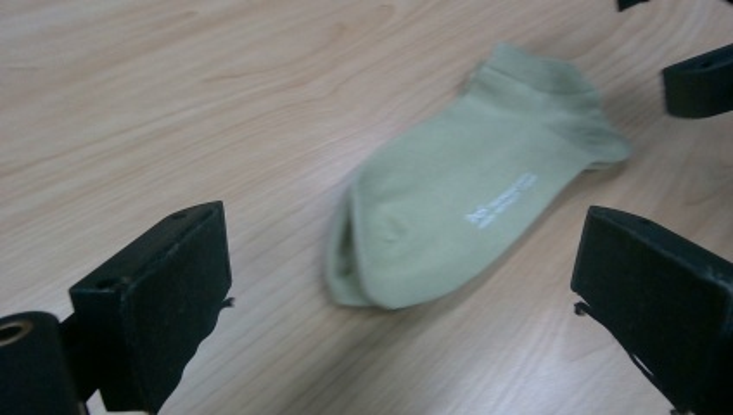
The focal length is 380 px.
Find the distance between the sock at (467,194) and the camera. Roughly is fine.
Somewhere near 8 inches.
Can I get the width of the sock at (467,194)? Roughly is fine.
3 inches wide.
